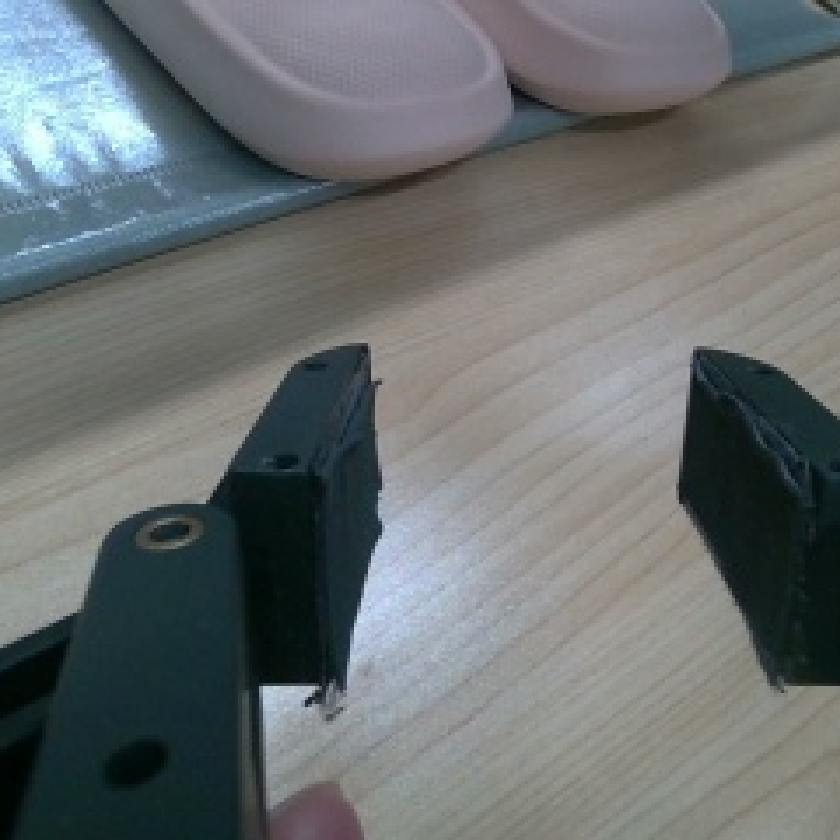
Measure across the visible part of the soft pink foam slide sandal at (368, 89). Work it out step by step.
Actual size ≈ 9.2 cm
Endpoints: (187, 89), (505, 89)
Apparent size = 505 - 187 = 318 px
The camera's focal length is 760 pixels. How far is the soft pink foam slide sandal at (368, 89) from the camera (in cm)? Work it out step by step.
Depth = focal length · actual size / apparent size = 760 · 9.2 / 318 = 22.0 cm
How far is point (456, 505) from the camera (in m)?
0.184
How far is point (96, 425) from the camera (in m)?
0.174
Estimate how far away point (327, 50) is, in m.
0.209
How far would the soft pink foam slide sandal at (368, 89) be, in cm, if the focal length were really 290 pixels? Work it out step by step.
Depth = focal length · actual size / apparent size = 290 · 9.2 / 318 = 8.4 cm
